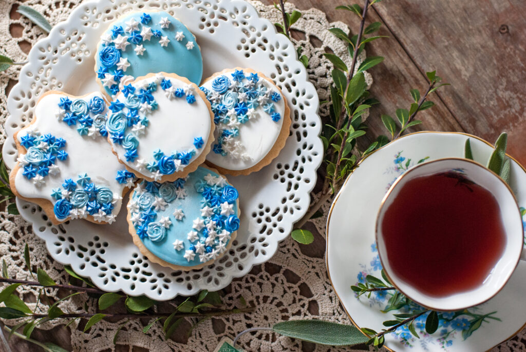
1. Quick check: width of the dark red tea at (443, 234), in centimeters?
7.7 centimeters.
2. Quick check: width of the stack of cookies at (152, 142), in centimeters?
19.1 centimeters.
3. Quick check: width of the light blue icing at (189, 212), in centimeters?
6.9 centimeters.
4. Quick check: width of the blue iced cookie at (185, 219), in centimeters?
7.4 centimeters.
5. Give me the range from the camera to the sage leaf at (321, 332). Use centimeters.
46.0 centimeters.
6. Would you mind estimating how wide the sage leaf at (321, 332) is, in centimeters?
1.6 centimeters.
